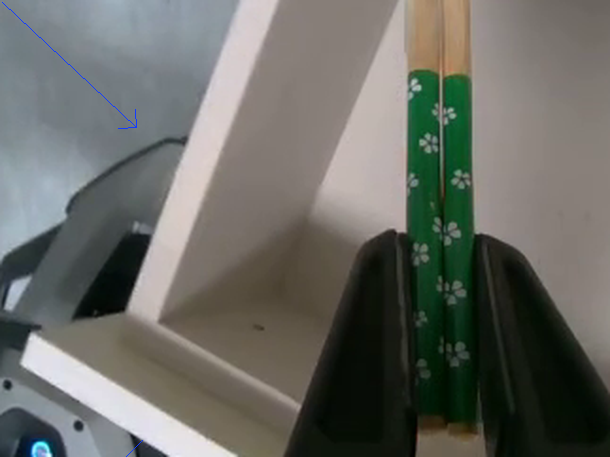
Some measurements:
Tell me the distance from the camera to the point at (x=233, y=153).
30.9 cm
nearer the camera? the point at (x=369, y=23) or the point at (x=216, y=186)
the point at (x=216, y=186)
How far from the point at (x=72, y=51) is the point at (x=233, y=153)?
71.6 cm
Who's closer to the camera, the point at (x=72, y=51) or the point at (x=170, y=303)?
the point at (x=170, y=303)
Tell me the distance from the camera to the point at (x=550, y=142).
37.1 cm
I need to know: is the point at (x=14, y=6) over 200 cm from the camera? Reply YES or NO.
NO
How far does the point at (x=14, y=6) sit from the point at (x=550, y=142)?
85.8 cm
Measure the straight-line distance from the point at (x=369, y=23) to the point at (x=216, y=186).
14.8 cm
